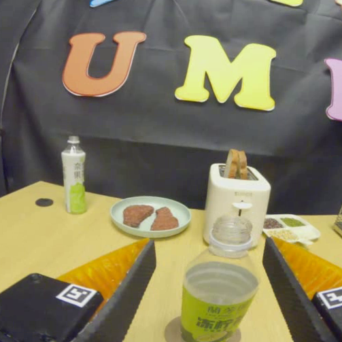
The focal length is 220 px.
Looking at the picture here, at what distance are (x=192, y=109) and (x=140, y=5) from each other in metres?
0.561

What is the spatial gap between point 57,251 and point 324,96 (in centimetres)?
93.7

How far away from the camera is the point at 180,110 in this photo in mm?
671

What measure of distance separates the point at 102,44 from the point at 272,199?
0.892 metres

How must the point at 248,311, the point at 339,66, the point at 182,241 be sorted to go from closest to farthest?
the point at 248,311 → the point at 182,241 → the point at 339,66

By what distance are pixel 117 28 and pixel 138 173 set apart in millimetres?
630

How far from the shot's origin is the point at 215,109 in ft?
2.165

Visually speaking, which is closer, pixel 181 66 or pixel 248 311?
pixel 248 311

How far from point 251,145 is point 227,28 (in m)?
0.506

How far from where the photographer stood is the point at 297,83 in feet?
2.013

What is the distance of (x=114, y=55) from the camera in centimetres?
65.6

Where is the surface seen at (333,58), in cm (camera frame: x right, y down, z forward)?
(61.0, -50.4, 56.3)

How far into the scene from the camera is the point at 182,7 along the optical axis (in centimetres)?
60.2

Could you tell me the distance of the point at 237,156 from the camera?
0.464 m

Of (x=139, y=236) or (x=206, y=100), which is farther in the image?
(x=206, y=100)

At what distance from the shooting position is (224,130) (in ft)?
2.192

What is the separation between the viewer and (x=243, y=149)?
26.48 inches

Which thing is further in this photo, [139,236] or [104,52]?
[104,52]

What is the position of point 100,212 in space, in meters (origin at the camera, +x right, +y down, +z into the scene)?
(-0.191, 0.126, 0.553)

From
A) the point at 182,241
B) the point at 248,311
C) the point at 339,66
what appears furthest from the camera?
the point at 339,66

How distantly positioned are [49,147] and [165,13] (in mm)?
710

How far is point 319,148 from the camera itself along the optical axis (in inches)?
25.26

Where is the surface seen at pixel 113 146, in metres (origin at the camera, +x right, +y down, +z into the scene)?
(-0.194, -0.089, 0.705)
